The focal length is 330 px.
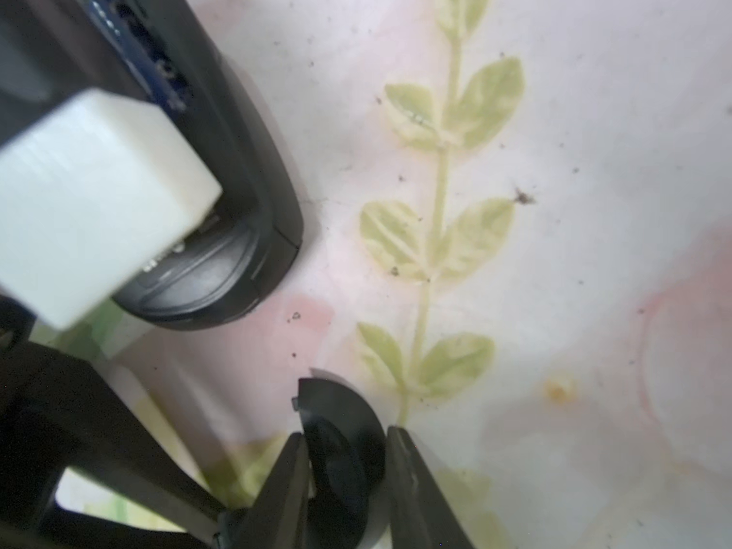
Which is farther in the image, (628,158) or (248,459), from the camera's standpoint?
(248,459)

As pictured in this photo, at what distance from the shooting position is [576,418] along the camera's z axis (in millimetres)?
92

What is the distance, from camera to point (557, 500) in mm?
95

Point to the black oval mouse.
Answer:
(246,221)

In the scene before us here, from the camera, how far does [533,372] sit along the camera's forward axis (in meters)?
0.093

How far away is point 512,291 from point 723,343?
49 millimetres

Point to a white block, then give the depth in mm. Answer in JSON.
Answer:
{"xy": [49, 201], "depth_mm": 41}

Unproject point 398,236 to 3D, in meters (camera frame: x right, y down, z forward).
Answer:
(0.009, -0.010, 0.094)

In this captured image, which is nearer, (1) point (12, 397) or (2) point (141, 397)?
(1) point (12, 397)

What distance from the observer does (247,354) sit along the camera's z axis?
0.104 meters

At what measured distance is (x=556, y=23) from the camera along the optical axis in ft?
0.272

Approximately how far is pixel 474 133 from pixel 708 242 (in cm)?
6.0

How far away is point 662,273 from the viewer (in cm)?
8.6

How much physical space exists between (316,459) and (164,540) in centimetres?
5.9

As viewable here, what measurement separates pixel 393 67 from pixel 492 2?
0.092ft

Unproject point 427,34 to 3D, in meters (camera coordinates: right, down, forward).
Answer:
(0.016, -0.060, 0.087)

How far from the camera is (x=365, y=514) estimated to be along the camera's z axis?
9.6 centimetres

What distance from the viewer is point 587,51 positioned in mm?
83
